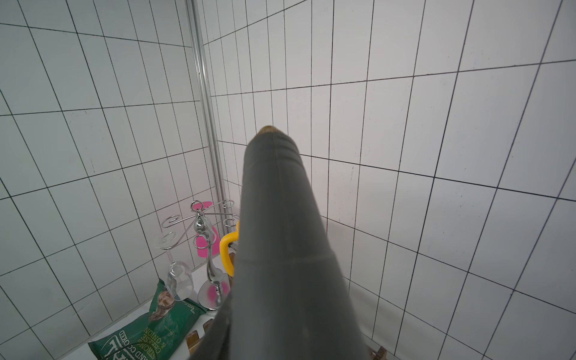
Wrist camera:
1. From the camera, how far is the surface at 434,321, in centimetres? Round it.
44 cm
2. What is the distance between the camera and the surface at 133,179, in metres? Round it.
0.66 m
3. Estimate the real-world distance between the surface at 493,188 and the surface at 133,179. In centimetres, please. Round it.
89 cm
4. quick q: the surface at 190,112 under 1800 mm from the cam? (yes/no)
yes
